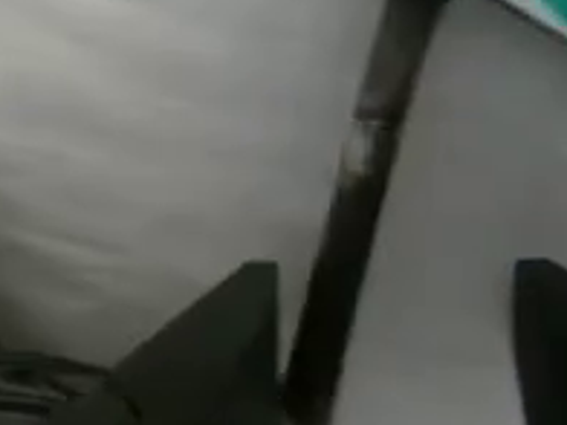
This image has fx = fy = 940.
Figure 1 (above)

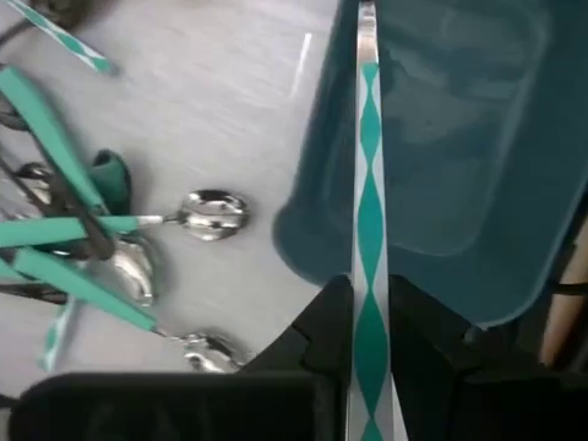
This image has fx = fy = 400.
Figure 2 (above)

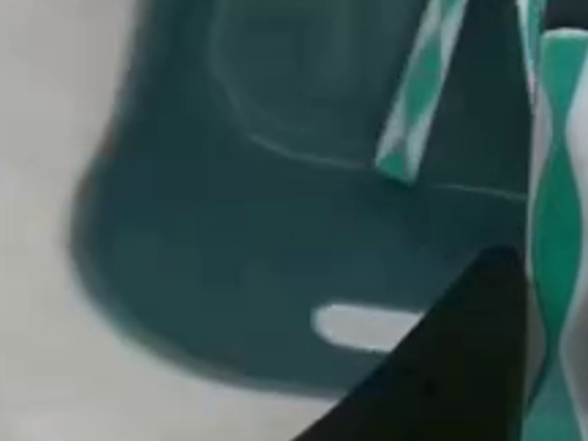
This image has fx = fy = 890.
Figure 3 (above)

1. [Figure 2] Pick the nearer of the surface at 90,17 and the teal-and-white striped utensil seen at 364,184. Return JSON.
{"estimate": "teal-and-white striped utensil seen at 364,184"}
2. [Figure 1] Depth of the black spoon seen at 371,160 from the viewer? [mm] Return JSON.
{"estimate_mm": 111}
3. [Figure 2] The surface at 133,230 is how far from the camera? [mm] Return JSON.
{"estimate_mm": 305}
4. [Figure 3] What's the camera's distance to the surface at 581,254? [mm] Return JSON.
{"estimate_mm": 95}
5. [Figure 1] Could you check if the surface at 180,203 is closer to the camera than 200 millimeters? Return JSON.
{"estimate": true}
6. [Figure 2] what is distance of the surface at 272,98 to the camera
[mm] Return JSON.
{"estimate_mm": 280}
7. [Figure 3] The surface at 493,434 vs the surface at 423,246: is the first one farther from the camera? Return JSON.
{"estimate": false}
